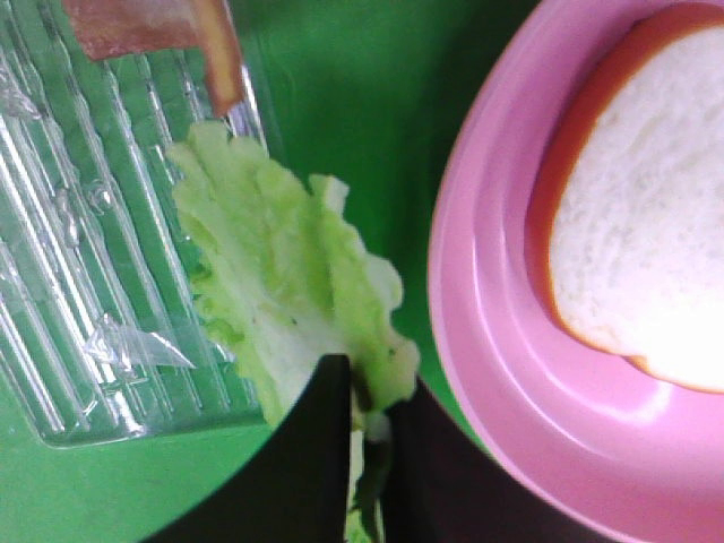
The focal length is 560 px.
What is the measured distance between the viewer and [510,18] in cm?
14.8

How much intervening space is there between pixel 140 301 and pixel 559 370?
0.140 metres

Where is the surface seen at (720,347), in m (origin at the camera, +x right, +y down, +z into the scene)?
(0.100, 0.028, 0.157)

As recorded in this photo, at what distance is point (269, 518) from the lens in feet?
0.208

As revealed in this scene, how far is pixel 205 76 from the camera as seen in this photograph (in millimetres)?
159

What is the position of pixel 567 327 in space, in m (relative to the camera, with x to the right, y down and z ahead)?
(0.059, 0.023, 0.160)

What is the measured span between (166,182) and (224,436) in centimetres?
9.9

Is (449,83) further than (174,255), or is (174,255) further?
(174,255)

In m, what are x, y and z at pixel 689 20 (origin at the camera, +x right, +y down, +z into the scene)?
(0.078, -0.053, 0.133)

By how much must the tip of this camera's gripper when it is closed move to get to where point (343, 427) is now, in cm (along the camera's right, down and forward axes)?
(-0.3, -0.2, -2.8)

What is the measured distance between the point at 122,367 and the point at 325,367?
0.397 feet

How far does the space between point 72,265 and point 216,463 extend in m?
0.092

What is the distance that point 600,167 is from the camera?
5.55 inches

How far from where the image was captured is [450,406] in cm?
20.1

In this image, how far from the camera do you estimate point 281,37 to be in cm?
15.4

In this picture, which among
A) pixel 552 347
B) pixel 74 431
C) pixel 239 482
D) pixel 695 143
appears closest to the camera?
pixel 239 482

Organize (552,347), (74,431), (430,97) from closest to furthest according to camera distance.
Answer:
1. (430,97)
2. (552,347)
3. (74,431)

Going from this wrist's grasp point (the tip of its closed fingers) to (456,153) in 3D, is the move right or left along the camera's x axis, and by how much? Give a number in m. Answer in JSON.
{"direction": "right", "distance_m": 0.023}

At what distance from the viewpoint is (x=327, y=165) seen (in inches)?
6.57

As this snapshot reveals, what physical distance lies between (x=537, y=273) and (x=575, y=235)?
0.017m

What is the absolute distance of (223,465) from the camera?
0.217 m

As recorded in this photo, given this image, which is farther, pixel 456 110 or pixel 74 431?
pixel 74 431

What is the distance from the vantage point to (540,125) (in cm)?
15.0

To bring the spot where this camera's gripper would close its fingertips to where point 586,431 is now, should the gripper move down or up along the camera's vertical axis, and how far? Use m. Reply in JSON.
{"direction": "down", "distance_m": 0.029}

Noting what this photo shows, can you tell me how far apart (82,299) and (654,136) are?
7.03 inches

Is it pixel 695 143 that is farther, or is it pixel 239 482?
pixel 695 143

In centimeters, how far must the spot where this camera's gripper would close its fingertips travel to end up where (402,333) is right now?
7.0
